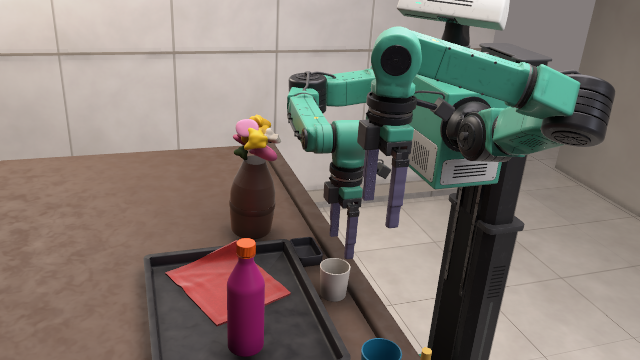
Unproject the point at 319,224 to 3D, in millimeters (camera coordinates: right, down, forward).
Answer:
(-1, 114, 1465)

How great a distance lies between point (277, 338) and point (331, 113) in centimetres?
211.4

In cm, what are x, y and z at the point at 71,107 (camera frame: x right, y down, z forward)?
(-115.4, -33.7, 265.1)

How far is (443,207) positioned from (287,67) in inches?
49.81

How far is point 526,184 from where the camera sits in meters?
3.781

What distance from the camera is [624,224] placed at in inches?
131.06

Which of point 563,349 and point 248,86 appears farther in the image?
point 248,86

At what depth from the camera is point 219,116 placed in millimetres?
2891

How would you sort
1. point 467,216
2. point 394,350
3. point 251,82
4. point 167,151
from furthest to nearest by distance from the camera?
point 251,82
point 167,151
point 467,216
point 394,350

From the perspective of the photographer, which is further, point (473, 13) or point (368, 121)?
point (473, 13)

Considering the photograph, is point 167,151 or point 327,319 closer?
point 327,319

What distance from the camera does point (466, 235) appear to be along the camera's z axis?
142.9cm

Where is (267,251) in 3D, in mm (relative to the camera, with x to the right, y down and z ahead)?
(-124, 168, 1344)

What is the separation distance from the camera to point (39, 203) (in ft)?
5.006

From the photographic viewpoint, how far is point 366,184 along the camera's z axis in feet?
2.935

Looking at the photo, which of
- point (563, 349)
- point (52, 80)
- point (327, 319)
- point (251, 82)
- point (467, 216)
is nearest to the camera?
point (327, 319)

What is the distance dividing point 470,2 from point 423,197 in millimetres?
2469

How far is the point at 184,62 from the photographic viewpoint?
272.8 centimetres

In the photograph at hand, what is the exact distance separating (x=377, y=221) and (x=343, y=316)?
205.1cm

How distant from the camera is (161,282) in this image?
121.8 cm

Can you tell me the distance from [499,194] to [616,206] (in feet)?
8.696

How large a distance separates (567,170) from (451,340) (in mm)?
2825

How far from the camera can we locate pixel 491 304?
144.0 cm
